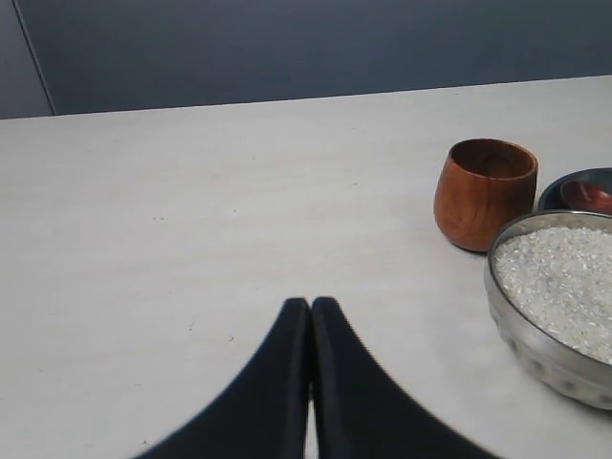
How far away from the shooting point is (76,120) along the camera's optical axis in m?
0.632

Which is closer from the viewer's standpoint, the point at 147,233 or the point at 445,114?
the point at 147,233

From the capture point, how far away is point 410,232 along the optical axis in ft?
1.380

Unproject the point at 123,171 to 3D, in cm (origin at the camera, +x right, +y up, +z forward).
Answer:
(-19.9, 4.0, 51.9)

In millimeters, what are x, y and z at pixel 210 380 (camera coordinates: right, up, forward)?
(-60, -110, 302)

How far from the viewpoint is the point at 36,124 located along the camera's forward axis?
0.624 meters

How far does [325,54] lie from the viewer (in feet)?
3.031

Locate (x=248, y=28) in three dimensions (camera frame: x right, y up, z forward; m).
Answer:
(-0.106, 0.336, 0.881)

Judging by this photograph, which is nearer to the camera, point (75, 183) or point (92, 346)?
point (92, 346)

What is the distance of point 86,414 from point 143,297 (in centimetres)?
9.6

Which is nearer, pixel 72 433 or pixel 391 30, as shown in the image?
pixel 72 433

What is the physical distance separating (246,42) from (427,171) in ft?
1.756

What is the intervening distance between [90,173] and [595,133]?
1.922 feet

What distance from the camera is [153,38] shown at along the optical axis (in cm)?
87.8

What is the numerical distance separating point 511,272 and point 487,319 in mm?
62

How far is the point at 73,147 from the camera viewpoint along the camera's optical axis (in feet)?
1.865

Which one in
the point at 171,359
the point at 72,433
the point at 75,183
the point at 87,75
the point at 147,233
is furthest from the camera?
the point at 87,75

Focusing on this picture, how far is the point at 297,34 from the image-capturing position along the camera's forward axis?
0.896 meters

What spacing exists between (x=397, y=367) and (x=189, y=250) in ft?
0.657

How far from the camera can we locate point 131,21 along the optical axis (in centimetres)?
86.0

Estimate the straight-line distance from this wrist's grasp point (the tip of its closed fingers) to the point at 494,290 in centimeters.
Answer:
19.3

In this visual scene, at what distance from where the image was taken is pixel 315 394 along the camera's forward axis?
9.4cm

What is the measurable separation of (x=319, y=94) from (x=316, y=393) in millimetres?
918

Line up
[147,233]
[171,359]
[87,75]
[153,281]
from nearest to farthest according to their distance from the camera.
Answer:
[171,359], [153,281], [147,233], [87,75]

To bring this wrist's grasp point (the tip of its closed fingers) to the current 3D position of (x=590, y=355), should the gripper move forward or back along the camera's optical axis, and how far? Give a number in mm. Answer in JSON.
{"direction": "forward", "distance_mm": 124}

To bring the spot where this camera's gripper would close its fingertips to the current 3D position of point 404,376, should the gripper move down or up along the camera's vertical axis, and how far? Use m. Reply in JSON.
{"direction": "down", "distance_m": 0.075}

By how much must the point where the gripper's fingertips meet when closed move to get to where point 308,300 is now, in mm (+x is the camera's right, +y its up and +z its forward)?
(1, -38, 236)
